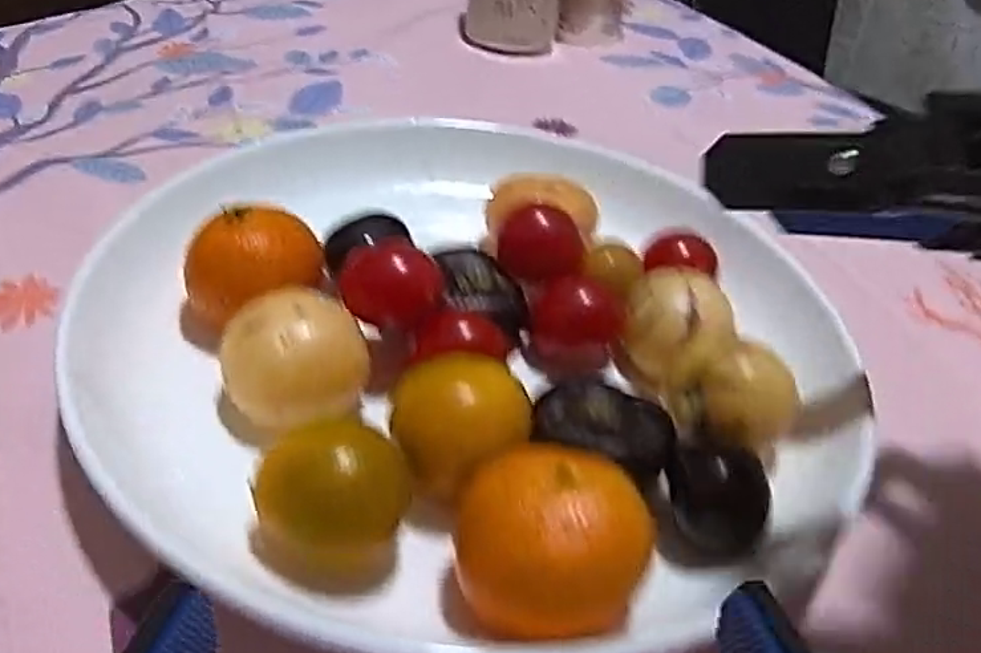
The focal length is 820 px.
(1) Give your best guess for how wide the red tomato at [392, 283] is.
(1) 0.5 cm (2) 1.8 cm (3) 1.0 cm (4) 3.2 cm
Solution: (4) 3.2 cm
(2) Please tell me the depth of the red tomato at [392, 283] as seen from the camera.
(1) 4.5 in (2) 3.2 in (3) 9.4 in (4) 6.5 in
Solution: (3) 9.4 in
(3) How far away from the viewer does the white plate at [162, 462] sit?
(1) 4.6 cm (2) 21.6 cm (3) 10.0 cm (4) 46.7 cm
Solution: (2) 21.6 cm
